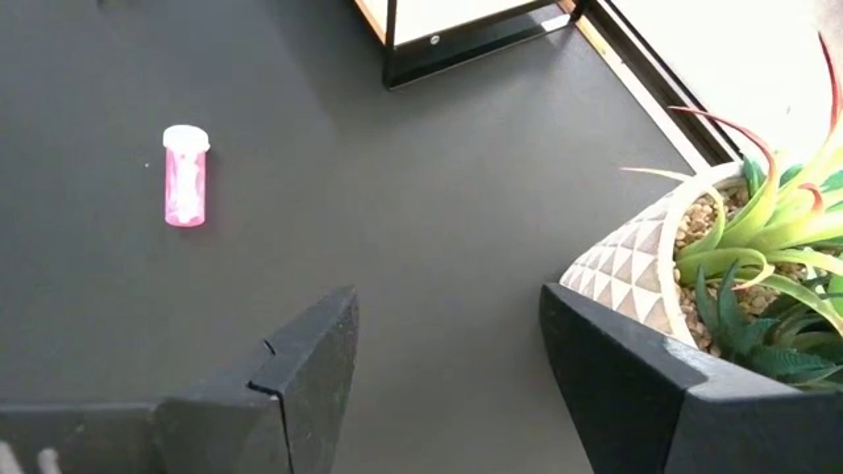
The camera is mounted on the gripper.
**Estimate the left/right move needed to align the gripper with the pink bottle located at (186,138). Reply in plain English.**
Taken left-right from the claw, the pink bottle located at (186,138) is located 16.3 cm to the left.

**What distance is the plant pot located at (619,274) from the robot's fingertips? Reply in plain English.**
The plant pot located at (619,274) is located 12.6 cm from the end effector's fingertips.

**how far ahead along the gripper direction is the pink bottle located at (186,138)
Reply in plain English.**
The forward offset of the pink bottle located at (186,138) from the gripper's fingertips along the gripper's pointing direction is 18.8 cm.

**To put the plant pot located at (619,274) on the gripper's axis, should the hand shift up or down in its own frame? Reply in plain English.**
To aim directly at the plant pot located at (619,274), the end effector must shift, in its own frame, down.

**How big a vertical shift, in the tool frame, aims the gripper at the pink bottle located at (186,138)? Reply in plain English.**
According to the wrist camera, the pink bottle located at (186,138) sits relative to the claw's center line at 1.6 cm up.

